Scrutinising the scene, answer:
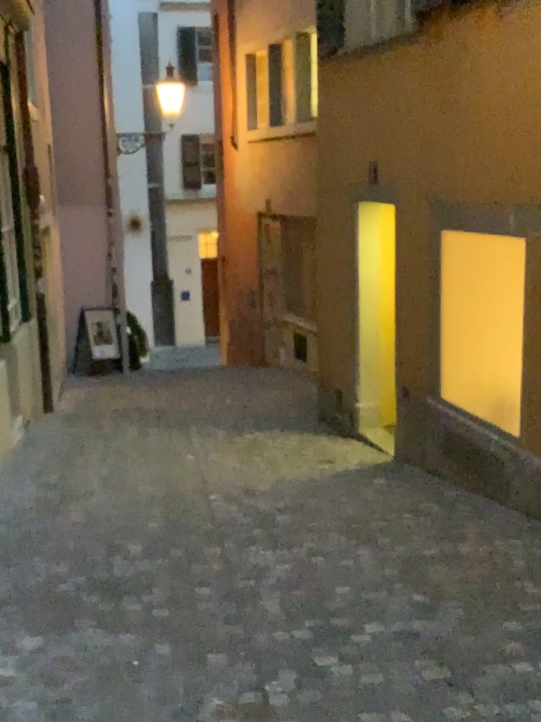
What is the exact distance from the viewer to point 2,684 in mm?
3259

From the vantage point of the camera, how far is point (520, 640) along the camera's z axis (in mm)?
3692

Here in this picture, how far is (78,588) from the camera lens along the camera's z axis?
4310 millimetres

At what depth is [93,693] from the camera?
3.21 m

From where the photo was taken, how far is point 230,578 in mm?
4466

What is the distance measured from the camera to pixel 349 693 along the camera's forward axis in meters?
3.27

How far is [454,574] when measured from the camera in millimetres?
4465

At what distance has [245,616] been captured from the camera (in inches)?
157
